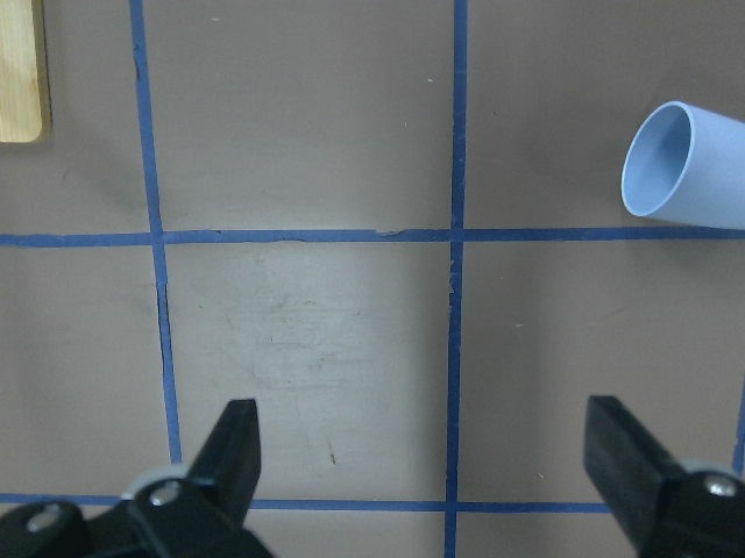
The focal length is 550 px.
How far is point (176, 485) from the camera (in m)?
0.102
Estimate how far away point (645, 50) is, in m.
0.396
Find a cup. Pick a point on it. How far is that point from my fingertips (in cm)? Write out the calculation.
Where the fingertips would meet: pixel (421, 409), depth: about 15.9 cm
Cup: pixel (658, 180), depth: about 38.7 cm
Forward = object depth - fingertip depth = 38.7 - 15.9 = 22.8 cm
Right of the fingertips: about 18.5 cm
Down from the fingertips: about -10.8 cm
Total distance = sqrt(forward^2 + right^2 + down^2) = sqrt(22.8^2 + 18.5^2 + (-10.8)^2) = 31.3 cm
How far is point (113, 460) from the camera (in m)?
0.476
